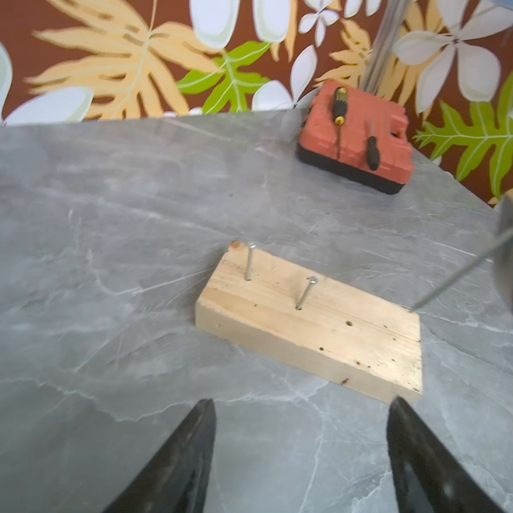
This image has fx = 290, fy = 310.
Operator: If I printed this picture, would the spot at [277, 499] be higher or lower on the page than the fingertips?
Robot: lower
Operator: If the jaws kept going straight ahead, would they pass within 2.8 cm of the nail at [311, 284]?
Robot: no
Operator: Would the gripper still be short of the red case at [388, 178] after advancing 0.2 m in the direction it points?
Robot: yes
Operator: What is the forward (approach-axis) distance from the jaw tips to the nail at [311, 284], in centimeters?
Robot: 13.6 cm
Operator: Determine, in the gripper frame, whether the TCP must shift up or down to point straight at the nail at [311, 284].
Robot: down
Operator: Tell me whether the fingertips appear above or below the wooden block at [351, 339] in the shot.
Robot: below
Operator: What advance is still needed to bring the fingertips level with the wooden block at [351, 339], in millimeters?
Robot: 132 mm
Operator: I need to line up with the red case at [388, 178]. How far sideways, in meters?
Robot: right by 0.147 m
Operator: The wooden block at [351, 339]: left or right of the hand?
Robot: right
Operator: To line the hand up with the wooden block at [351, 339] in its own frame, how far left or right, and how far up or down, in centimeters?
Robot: right by 4.5 cm and down by 9.0 cm
